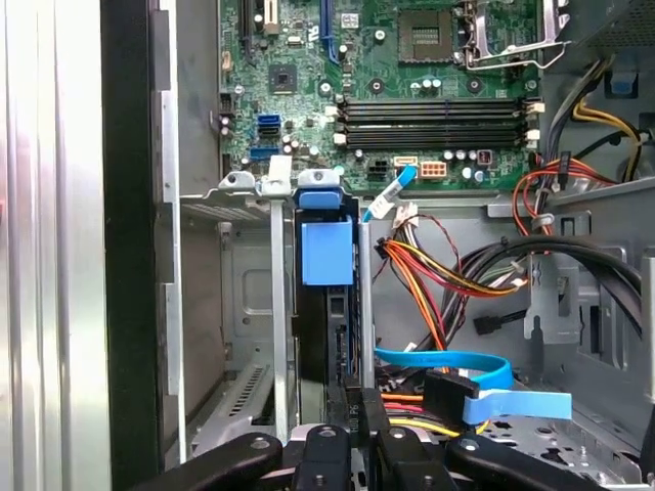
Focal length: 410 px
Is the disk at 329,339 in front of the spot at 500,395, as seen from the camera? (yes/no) no
